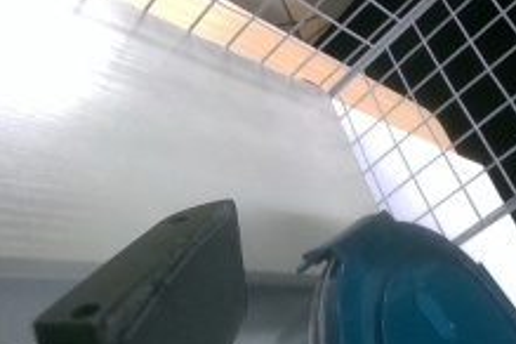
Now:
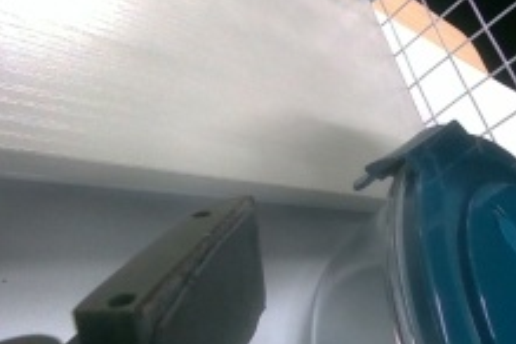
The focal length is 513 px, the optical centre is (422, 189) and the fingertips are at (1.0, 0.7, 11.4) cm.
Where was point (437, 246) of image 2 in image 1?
[352, 325]
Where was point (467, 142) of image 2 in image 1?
[394, 229]
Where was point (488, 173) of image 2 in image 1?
[411, 254]
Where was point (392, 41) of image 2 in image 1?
[349, 132]
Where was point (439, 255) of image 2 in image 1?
[353, 332]
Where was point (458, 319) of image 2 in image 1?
out of view
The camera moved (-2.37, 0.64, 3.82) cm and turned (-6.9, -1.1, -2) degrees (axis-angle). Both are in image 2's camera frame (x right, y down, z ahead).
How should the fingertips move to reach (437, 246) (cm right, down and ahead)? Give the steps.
Match in image 1: (352, 325)
Lens distortion: small
With the camera's turn undone = (352, 325) rotated by (6.9, 1.1, 2) degrees = (360, 258)
Disparity in x = 360 - 437 = -77 px
Pixels from centre = 360 - 422 = -62 px
Depth = (focal length × move right - pixels from centre × move ahead) / disparity = (513 × (-2.37) - (-62) × 3.82) / (-77) = (-1215.81 - (-236.84)) / (-77) = -978.97 / (-77) = 12.7 cm
Right of the camera = (x - centre x) × depth / focal length = (437 - 422) × 12.7 / 513 = 0.4 cm
Down from the camera = (y - centre y) × depth / focal length = (246 - 189) × 12.7 / 513 = 1.4 cm
From the fingertips = (right, down, depth) - fingertips = (0.4, 1.4, 12.7) - (1.0, 0.7, 11.4) = (-0.6, 0.7, 1.3) cm
Between the fingers? maybe
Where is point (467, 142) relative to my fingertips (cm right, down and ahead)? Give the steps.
Match in image 1: (394, 229)
Lens distortion: small
With the camera's turn undone = (394, 229) rotated by (6.9, 1.1, 2) degrees = (404, 166)
Disparity in x = 404 - 467 = -63 px
Pixels from centre = 404 - 422 = -18 px
Depth = (focal length × move right - pixels from centre × move ahead) / disparity = (513 × (-2.37) - (-18) × 3.82) / (-63) = (-1215.81 - (-68.76)) / (-63) = -1147.05 / (-63) = 18.2 cm
Right of the camera = (x - centre x) × depth / focal length = (467 - 422) × 18.2 / 513 = 1.6 cm
Down from the camera = (y - centre y) × depth / focal length = (142 - 189) × 18.2 / 513 = -1.7 cm
From the fingertips = (right, down, depth) - fingertips = (1.6, -1.7, 18.2) - (1.0, 0.7, 11.4) = (0.6, -2.4, 6.8) cm
Between the fingers? no
